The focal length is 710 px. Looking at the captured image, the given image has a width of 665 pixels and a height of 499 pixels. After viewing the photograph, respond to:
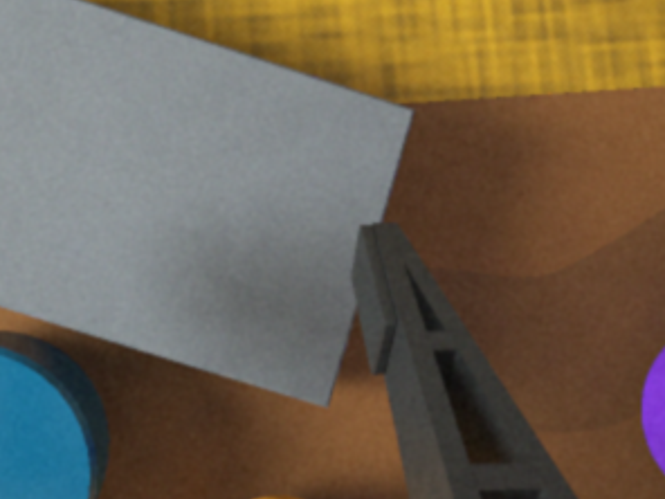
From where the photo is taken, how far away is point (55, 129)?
0.491ft

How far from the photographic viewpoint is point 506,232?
202mm

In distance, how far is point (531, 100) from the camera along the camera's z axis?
0.669 ft

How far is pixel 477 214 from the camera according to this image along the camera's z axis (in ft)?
0.66

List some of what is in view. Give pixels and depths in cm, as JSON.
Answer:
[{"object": "box", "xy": [97, 169], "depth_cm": 15.2}]

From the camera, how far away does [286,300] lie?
0.526ft

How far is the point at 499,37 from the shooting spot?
0.20 meters

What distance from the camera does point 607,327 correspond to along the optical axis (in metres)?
0.21
